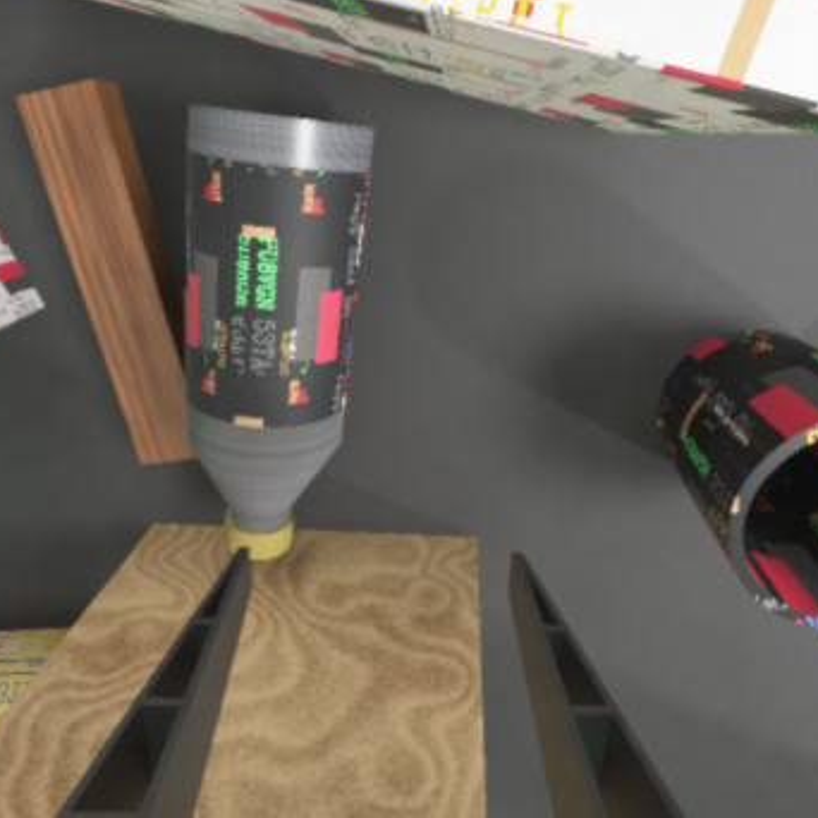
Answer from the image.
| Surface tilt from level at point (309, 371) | 43° |
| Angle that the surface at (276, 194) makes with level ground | 13° |
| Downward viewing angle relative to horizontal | 66° |
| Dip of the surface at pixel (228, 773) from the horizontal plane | 90° |
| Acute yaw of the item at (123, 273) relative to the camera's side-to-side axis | 80° |
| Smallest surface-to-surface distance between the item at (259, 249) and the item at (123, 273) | 0.8 cm |
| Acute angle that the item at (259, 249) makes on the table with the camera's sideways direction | 82° |
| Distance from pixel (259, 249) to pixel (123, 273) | 9.2 cm |
